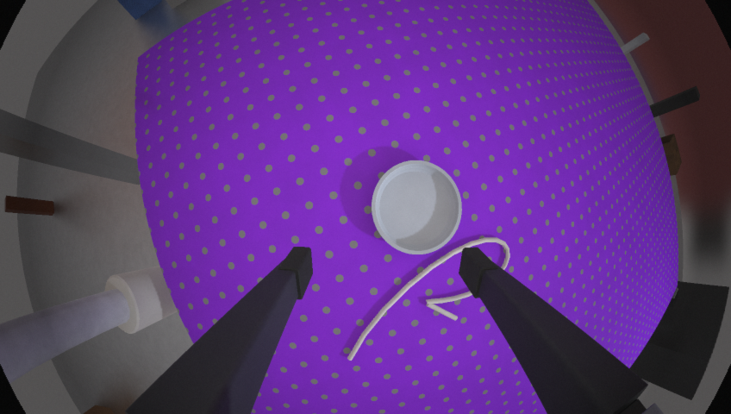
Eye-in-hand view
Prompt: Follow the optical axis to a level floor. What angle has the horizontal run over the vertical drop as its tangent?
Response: 6 deg

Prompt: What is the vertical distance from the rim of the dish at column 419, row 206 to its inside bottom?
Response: 0.5 inches

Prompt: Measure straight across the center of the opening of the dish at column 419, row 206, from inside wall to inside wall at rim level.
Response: 3.6 inches

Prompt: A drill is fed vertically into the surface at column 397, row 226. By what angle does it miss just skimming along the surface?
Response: 90 deg

